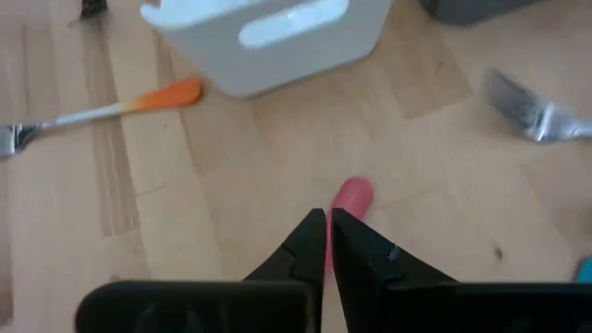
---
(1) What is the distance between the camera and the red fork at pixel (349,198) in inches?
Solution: 6.8 inches
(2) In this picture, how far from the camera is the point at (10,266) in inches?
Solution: 7.8 inches
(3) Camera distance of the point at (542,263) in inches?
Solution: 6.2 inches
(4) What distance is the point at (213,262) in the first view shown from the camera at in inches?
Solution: 7.1 inches
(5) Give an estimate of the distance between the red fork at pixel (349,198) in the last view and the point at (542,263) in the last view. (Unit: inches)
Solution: 4.2 inches
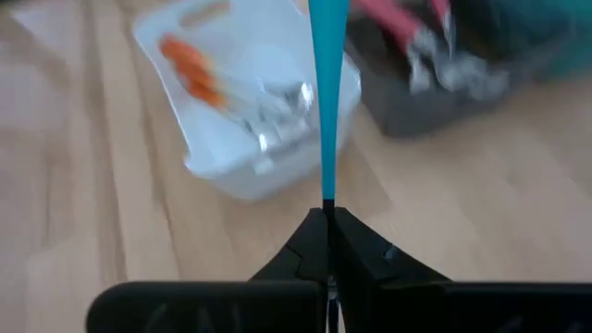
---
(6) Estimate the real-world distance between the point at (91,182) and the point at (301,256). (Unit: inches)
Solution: 12.3 inches
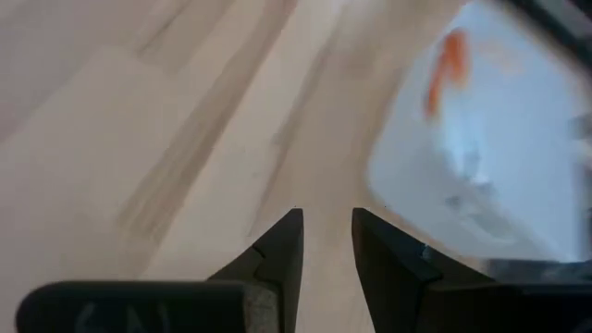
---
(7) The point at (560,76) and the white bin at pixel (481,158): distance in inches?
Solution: 3.9 inches
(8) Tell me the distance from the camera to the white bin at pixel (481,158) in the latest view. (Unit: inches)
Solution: 12.0 inches
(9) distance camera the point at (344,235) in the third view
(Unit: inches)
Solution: 8.5 inches
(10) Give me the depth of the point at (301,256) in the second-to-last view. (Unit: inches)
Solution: 2.7 inches
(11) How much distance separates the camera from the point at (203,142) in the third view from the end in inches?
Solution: 8.0 inches
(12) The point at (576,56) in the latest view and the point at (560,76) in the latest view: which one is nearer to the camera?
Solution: The point at (560,76) in the latest view
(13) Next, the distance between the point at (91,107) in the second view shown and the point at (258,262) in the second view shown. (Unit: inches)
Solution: 10.8 inches
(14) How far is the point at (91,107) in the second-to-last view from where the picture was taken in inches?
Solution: 13.6 inches
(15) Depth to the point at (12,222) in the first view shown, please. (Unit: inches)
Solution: 8.1 inches
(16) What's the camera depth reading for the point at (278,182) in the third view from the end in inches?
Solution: 7.4 inches
